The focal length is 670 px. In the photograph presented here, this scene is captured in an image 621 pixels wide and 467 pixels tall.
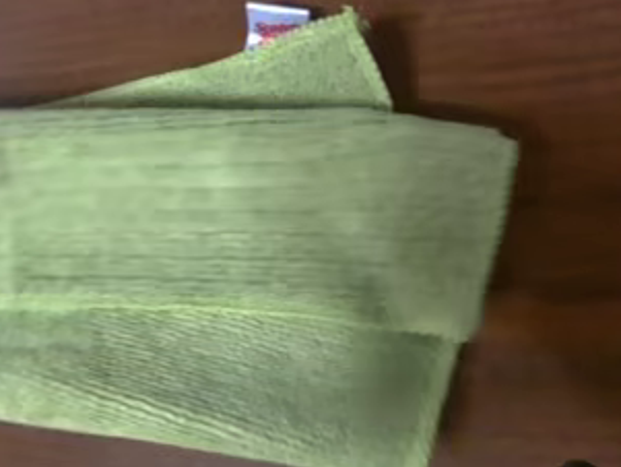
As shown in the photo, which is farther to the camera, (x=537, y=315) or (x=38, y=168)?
(x=38, y=168)

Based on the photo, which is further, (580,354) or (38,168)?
(38,168)

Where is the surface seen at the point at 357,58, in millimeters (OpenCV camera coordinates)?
(13, -50, 199)

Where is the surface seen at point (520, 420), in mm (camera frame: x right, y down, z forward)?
(53, 48, 177)

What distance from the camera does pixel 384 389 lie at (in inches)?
7.22

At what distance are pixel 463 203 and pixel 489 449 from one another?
0.064 m

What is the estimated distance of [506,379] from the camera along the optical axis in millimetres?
181

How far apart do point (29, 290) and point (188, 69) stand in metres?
0.088

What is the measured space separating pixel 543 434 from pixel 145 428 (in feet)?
0.358

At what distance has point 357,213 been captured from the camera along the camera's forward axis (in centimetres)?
18.8

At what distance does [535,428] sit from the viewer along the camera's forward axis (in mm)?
176

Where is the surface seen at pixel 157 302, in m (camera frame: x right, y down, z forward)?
(-0.047, 0.021, 0.202)

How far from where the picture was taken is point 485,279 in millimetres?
183

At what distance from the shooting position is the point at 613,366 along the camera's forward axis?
0.175 metres

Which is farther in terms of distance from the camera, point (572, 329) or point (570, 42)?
point (570, 42)

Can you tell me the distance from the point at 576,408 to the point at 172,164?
127 mm

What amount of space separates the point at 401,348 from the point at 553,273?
4.4 cm

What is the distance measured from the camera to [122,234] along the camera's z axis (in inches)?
7.91

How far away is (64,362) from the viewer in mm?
204

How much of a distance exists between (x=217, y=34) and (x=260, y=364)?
118 millimetres

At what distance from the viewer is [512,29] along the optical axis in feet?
0.678
